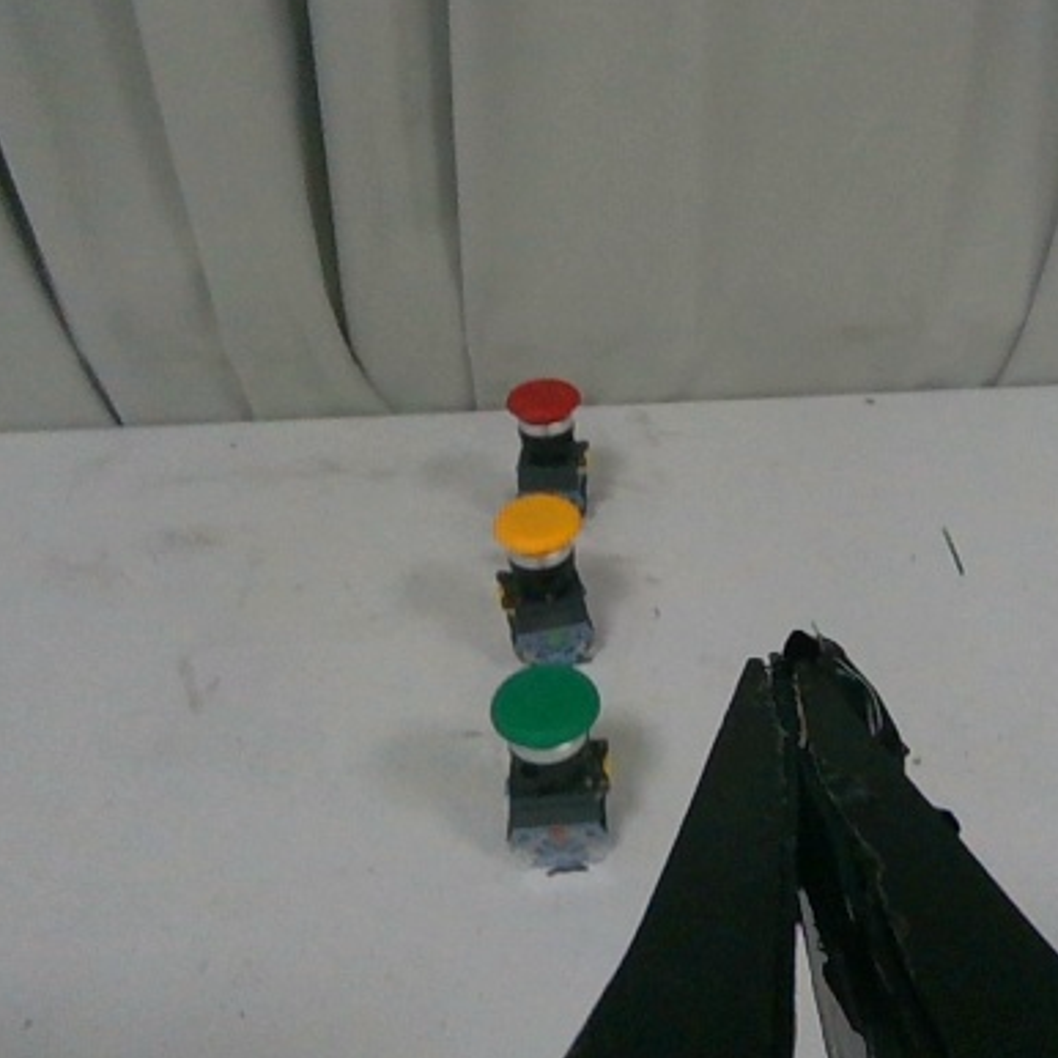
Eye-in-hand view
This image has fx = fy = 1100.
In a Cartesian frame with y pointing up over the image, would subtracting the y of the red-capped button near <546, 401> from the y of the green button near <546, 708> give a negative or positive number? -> negative
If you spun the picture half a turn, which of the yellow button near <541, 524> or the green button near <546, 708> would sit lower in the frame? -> the yellow button
